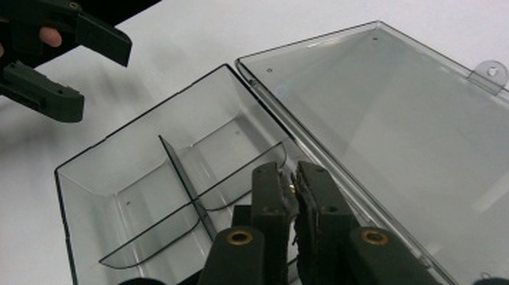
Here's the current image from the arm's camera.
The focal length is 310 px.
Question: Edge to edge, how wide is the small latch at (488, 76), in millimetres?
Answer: 19mm.

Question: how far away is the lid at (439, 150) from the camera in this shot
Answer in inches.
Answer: 6.8in.

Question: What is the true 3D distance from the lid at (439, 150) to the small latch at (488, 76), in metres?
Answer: 0.064m.

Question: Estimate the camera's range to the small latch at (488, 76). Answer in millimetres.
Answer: 189mm.

